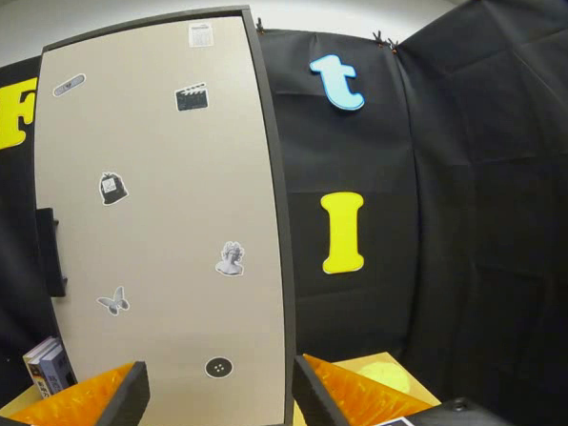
1. What is the distance between the camera and the handle at column 50, row 253? No need to be exact.
About 11 cm
2. From the camera, how far is the cabinet at column 171, row 228? No need to be exact.
About 11 cm
3. Which one's further back, the spot at pixel column 370, row 235 or the spot at pixel column 111, row 313?
The spot at pixel column 370, row 235
4. Which is the closer of the two, the spot at pixel column 319, row 354 or the spot at pixel column 183, row 33?
The spot at pixel column 183, row 33
5. Checking: how far is the spot at pixel column 87, row 52 from my camera right now? No need to be exact.
About 11 cm
6. How much distance lies between the cabinet at column 171, row 228 and the handle at column 50, row 253, point to point? No need to be exact.
About 6 cm
